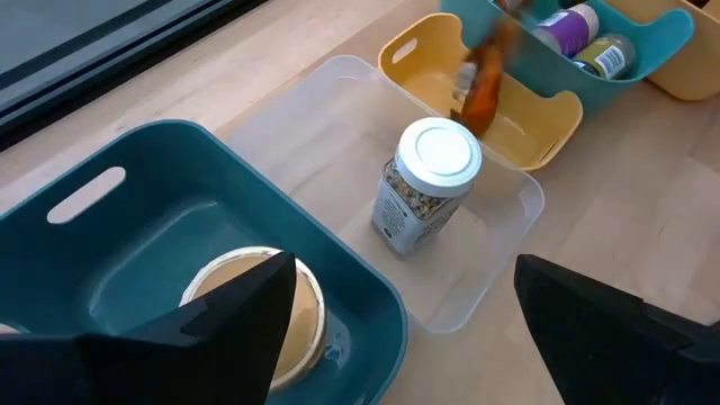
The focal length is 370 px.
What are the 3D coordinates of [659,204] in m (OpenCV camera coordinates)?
(0.268, -0.002, 0.326)

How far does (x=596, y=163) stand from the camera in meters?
0.341

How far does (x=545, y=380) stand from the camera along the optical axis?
0.254 meters

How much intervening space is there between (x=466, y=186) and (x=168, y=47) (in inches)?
12.53

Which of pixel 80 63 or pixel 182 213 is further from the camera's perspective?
pixel 80 63

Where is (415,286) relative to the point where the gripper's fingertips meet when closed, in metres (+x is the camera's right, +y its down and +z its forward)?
(0.029, 0.041, 0.165)

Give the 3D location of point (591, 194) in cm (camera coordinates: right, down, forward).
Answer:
(20.5, -1.1, 32.5)

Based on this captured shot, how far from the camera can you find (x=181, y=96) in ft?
1.089

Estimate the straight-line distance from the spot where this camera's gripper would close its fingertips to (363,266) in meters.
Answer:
0.084

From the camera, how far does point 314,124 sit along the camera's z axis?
0.328 m

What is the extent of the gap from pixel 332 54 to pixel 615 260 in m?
0.321

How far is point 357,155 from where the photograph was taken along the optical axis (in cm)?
31.9

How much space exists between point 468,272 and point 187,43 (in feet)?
1.113

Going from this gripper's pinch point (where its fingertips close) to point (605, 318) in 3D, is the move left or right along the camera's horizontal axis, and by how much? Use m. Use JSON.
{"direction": "right", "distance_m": 0.036}

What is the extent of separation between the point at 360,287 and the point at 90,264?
186mm

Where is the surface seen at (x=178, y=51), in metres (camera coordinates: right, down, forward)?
(-0.181, -0.152, 0.353)

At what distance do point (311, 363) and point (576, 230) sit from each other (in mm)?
263

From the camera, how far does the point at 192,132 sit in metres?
0.224

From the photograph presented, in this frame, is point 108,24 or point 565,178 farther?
point 108,24

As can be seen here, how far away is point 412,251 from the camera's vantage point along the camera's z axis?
0.887ft

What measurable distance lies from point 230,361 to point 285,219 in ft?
0.516

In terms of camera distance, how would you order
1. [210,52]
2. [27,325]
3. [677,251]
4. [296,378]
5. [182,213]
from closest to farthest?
[296,378], [27,325], [182,213], [677,251], [210,52]

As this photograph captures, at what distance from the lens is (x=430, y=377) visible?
249mm

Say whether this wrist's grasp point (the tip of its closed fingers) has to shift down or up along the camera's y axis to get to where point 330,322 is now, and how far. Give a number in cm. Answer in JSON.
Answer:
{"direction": "down", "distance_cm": 6.2}

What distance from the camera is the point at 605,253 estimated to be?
0.300 m

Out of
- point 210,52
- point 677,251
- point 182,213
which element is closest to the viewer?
point 182,213

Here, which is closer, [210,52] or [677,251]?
[677,251]
